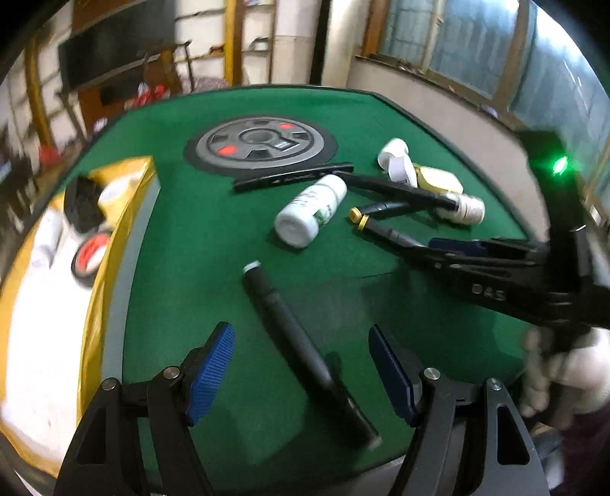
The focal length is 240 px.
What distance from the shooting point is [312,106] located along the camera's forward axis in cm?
44.2

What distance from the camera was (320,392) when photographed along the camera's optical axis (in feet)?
0.416

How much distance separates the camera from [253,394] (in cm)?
12.4

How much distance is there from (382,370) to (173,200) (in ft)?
0.804

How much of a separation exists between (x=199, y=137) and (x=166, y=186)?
13.9cm

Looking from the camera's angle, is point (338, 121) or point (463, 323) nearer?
point (463, 323)

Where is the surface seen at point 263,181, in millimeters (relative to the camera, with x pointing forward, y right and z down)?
(231, -39, -85)

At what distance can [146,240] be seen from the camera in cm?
18.5

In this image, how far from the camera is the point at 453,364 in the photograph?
0.463 feet

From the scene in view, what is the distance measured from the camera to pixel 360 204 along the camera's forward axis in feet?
0.780

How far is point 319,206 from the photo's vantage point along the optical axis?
0.183 metres

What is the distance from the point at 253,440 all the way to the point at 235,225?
6.76 inches

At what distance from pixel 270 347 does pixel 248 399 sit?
0.038m

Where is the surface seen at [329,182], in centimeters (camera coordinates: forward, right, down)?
(20.4, 2.6, -7.4)

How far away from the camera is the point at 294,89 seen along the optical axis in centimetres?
55.2

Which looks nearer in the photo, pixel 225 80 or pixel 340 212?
pixel 340 212

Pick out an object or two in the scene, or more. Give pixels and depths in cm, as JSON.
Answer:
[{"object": "white cap", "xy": [392, 151], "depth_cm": 26.8}, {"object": "green table", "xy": [214, 244], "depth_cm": 18.9}, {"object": "gold-edged box", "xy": [125, 214], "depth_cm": 14.2}]

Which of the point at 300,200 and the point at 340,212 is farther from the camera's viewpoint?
the point at 340,212
